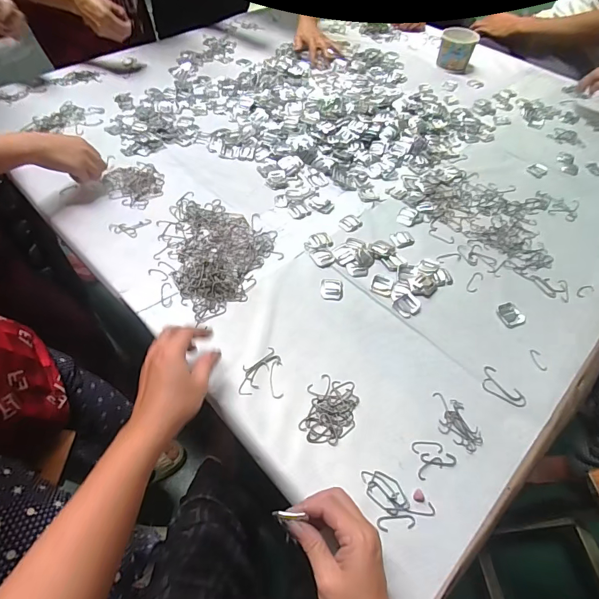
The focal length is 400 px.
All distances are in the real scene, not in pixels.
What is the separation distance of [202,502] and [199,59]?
3.430 ft

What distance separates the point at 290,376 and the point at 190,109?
685mm

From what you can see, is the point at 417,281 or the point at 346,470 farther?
the point at 417,281

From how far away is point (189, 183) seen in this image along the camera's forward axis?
0.719m

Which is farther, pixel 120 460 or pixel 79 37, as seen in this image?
pixel 79 37

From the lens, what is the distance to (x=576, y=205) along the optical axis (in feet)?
2.365

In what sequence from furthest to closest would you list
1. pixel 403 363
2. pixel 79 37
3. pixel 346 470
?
pixel 79 37 → pixel 403 363 → pixel 346 470

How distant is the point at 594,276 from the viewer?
1.997 ft

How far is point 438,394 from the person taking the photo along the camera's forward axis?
48.5 centimetres

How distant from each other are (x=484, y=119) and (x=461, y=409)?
2.356 feet

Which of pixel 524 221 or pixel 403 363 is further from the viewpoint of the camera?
pixel 524 221

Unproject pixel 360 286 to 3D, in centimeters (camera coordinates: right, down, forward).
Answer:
(8.9, -1.8, 58.2)

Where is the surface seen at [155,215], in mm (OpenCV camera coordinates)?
(-240, -140, 664)

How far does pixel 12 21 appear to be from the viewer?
33.75 inches

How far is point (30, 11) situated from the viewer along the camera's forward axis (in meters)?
1.101

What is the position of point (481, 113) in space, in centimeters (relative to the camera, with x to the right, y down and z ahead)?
(41.8, -42.7, 91.3)

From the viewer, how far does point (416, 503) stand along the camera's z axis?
41.0 cm

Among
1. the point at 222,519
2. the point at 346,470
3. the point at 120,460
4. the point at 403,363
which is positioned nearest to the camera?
the point at 120,460

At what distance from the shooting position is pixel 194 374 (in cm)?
40.6

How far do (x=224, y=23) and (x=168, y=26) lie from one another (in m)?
0.311

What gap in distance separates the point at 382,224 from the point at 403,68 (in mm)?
620

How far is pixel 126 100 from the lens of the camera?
35.20 inches

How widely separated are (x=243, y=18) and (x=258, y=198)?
34.78 inches
